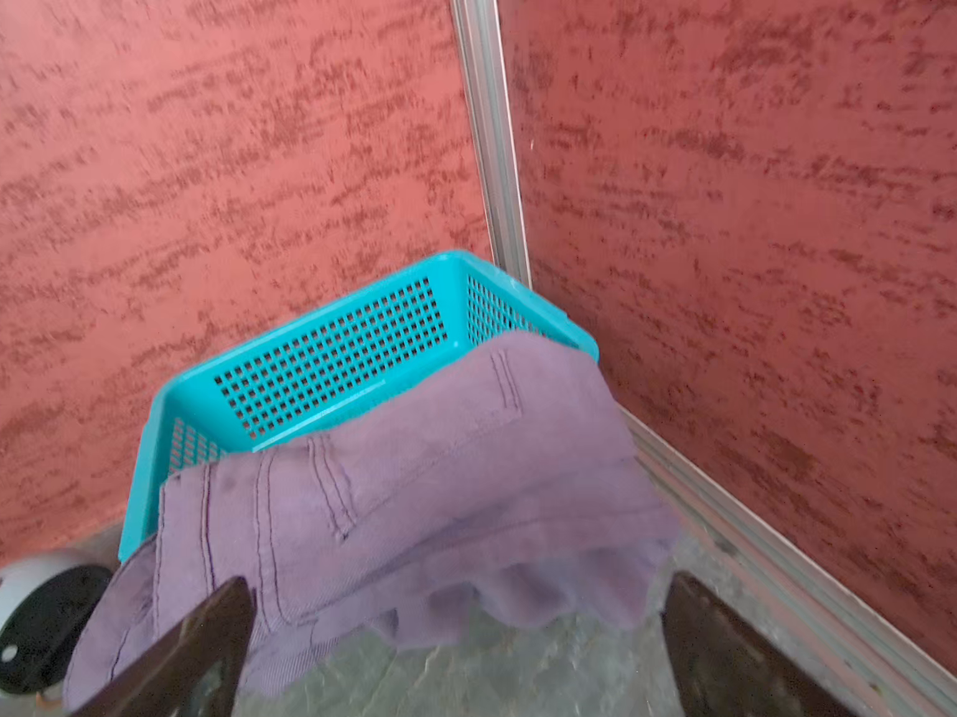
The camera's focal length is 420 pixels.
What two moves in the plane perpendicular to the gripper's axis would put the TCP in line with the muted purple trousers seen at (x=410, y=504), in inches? left 0.8 inches, down 2.1 inches
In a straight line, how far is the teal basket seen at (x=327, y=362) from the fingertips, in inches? 16.1 inches
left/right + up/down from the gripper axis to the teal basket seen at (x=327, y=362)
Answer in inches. left 5.7 inches, down 4.7 inches
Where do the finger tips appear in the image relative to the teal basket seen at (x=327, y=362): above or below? below
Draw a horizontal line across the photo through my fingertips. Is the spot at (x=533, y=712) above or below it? below
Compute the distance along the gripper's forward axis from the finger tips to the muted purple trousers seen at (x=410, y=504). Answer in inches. 3.4 inches
